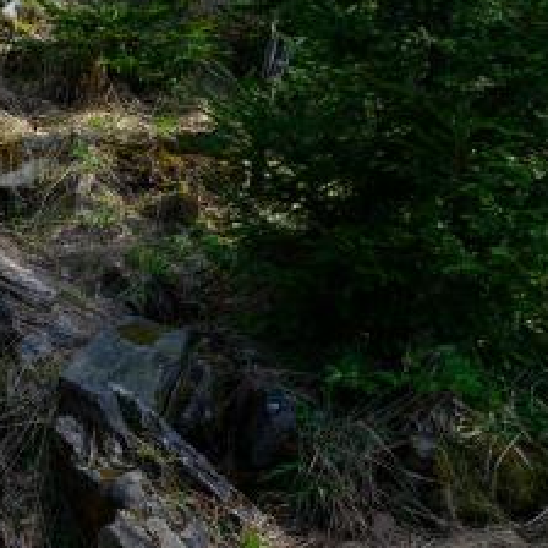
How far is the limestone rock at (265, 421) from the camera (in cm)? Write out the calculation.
Edges: (271, 380), (260, 473)
Real size ≈ 31.5 cm
Size in pixels = √((271 - 260)² + (473 - 380)²) = 94 px
Focal length ≈ 1070 px
Depth = focal length · real size / size in pixels = 1070 · 31.5 / 94 = 358.6 cm
